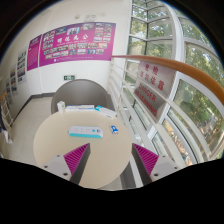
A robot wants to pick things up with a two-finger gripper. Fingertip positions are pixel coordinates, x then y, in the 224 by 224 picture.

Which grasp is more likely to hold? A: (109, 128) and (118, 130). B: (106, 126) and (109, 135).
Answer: A

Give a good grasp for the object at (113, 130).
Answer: [[107, 128], [121, 131]]

